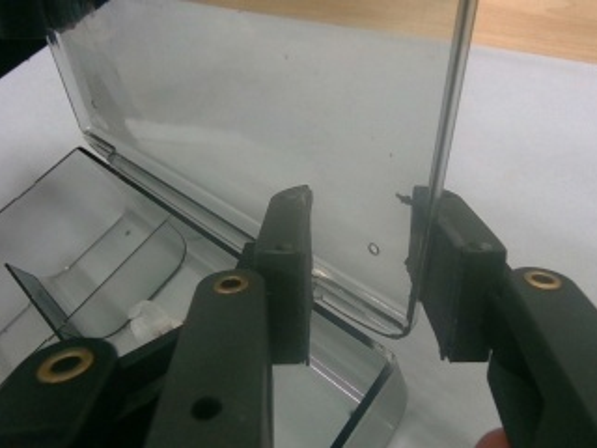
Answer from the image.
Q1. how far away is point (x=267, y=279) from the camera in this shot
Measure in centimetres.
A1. About 7.4 centimetres.

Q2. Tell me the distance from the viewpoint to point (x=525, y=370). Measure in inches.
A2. About 2.4 inches.

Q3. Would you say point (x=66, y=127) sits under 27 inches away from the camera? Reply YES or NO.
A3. YES.

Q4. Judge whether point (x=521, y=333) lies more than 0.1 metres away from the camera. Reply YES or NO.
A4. NO.

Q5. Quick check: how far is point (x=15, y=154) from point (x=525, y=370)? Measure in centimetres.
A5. About 36.0 centimetres.

